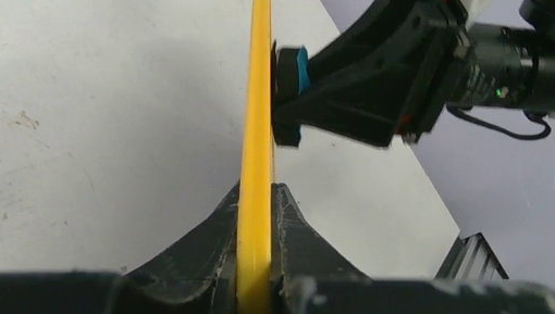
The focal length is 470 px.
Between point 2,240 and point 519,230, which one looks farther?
point 519,230

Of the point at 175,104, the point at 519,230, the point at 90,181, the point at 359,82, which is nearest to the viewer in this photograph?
the point at 359,82

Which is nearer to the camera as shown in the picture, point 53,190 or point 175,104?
point 53,190

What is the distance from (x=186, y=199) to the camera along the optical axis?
0.410 metres

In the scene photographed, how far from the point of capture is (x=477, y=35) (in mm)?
290

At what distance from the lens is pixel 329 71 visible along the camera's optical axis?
325mm

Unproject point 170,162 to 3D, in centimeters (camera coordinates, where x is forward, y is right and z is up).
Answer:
(41.4, -9.4, -0.4)

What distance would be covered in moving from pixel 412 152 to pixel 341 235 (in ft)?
1.023

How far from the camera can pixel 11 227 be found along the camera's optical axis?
299 mm

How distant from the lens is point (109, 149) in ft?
1.233

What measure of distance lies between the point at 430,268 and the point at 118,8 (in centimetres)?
52.3

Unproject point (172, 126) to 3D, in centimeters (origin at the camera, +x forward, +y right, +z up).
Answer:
(43.4, -9.6, 2.8)

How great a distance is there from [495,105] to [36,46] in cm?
34.7

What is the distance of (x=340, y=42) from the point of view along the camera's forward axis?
1.050 ft

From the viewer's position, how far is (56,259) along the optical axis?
1.018ft

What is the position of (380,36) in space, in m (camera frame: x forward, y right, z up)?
(0.310, 0.069, 0.081)

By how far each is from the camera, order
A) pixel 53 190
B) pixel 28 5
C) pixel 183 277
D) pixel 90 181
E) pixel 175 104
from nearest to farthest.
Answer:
1. pixel 183 277
2. pixel 53 190
3. pixel 90 181
4. pixel 28 5
5. pixel 175 104

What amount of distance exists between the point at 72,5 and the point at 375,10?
10.69 inches

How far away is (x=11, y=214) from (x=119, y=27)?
21.1 cm

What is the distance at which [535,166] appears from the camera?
0.730 m

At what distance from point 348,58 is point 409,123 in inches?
2.38

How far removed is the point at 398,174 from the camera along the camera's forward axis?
719 millimetres

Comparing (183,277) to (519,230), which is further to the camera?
(519,230)
